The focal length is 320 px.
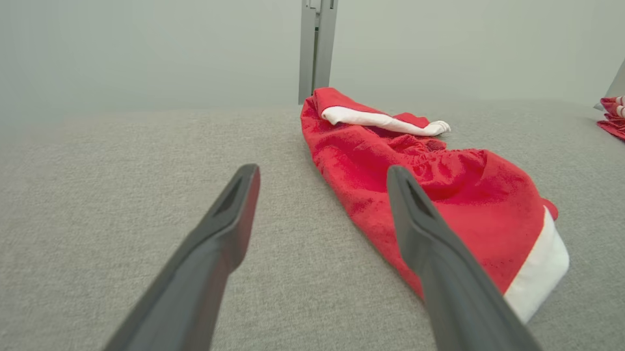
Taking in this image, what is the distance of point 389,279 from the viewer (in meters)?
0.227

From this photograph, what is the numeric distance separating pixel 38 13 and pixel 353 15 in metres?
0.634

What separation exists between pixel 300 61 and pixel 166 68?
296 millimetres

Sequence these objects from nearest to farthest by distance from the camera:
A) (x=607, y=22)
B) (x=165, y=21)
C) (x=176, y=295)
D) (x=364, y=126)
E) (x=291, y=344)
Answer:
1. (x=176, y=295)
2. (x=291, y=344)
3. (x=364, y=126)
4. (x=165, y=21)
5. (x=607, y=22)

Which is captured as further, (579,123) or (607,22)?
(607,22)

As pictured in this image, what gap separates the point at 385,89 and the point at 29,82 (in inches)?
31.73

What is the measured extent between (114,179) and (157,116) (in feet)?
0.473

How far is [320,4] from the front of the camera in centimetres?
66.7

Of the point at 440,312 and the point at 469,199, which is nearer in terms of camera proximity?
the point at 440,312

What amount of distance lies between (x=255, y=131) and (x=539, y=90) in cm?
94.3

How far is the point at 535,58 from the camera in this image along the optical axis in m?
0.853

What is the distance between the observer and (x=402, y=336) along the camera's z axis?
0.651ft

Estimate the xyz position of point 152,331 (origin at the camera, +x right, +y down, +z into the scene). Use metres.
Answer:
(-0.029, 0.028, 0.058)

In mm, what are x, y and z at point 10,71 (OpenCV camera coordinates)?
(-621, -214, 616)

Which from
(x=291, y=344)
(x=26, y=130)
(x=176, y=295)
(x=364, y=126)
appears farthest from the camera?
(x=26, y=130)

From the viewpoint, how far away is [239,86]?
2.401 ft

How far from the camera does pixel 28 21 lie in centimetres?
57.2

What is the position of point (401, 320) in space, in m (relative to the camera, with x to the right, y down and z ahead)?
(0.057, 0.092, 0.205)

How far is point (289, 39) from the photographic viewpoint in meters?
0.695

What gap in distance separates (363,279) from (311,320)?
47 mm

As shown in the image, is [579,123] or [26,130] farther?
[579,123]

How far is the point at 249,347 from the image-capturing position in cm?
18.7

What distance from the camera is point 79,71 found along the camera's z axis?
0.645 meters
